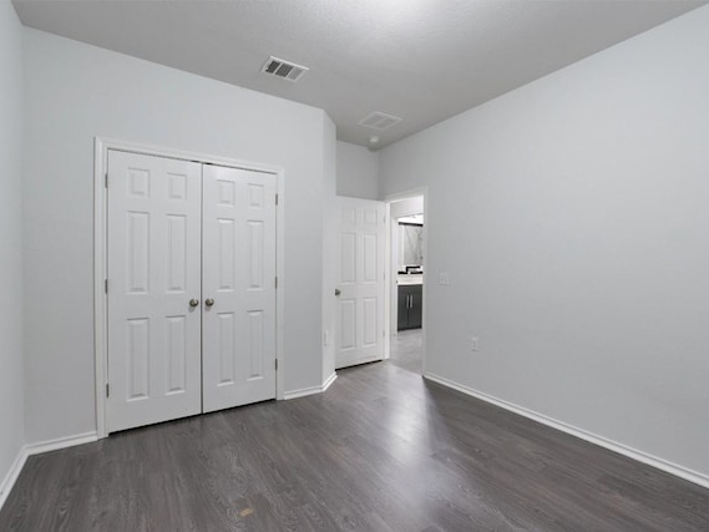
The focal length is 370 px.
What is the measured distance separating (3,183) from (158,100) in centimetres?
119

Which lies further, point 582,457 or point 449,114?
point 449,114

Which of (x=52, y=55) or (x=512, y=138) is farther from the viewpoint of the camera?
(x=512, y=138)

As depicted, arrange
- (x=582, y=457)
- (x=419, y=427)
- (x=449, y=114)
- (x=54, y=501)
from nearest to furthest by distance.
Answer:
1. (x=54, y=501)
2. (x=582, y=457)
3. (x=419, y=427)
4. (x=449, y=114)

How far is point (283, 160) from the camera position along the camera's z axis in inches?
134

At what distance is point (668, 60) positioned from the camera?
2200 mm

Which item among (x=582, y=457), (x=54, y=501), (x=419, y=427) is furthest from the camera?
(x=419, y=427)

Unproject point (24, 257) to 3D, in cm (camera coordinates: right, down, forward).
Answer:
(-211, -6, 242)

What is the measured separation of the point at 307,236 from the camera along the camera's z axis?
3.53 m

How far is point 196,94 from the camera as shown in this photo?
2986 mm

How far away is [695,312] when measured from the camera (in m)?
2.10

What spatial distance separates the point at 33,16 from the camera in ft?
7.59

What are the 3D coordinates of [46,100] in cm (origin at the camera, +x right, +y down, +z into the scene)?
(-203, -109, 249)

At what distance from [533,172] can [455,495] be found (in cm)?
247

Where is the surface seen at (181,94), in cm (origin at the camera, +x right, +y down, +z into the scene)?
(-136, -135, 293)

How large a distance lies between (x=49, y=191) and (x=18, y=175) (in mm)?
177

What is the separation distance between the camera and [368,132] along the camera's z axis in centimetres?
420

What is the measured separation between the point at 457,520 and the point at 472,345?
1915 millimetres

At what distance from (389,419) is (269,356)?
1.19 meters

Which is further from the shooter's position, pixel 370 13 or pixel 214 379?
pixel 214 379

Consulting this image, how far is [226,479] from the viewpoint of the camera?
85.6 inches

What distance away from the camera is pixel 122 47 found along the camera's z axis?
263 centimetres

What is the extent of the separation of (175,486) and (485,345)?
8.68ft
